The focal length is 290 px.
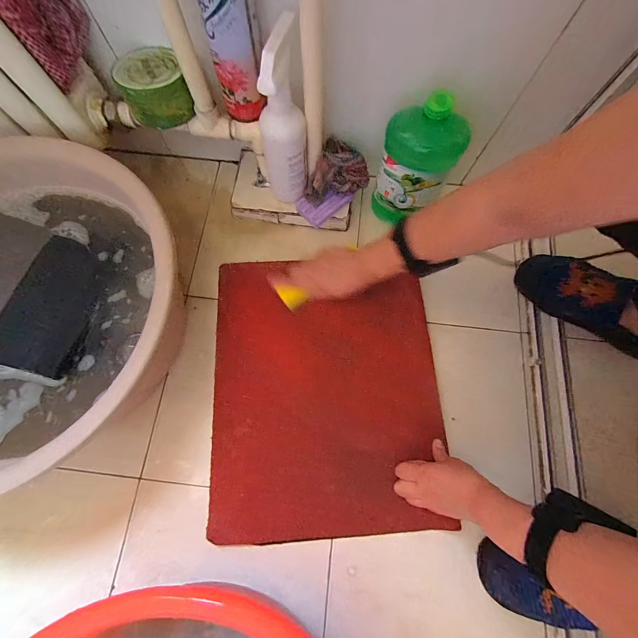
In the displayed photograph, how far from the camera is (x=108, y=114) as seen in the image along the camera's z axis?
443 mm

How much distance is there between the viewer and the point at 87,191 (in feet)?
1.511

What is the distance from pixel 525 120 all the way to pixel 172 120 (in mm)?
545

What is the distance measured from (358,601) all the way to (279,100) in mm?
683

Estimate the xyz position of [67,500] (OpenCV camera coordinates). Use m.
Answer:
(-0.402, 0.290, 0.464)

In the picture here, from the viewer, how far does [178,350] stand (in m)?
0.502

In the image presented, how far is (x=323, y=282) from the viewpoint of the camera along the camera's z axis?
1.588 ft

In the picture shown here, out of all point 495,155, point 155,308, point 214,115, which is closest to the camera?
point 155,308

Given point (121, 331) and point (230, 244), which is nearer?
point (121, 331)

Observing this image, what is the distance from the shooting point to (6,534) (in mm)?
428

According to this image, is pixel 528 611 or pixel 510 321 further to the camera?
pixel 510 321

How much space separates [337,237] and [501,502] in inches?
18.52

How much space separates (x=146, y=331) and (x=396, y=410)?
39.7cm

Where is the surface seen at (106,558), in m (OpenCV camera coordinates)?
(-0.320, 0.361, 0.438)

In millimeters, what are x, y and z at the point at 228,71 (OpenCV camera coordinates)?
(-119, -323, 379)

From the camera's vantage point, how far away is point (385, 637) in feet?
1.312

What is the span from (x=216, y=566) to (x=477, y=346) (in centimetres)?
53.6

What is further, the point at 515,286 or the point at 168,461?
the point at 515,286

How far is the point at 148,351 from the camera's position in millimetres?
359

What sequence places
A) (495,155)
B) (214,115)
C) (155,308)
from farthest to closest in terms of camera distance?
(495,155) > (214,115) > (155,308)

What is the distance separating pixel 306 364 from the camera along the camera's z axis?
51.5 centimetres

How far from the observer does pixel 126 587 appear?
39.7 cm

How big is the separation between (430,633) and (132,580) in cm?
41.7
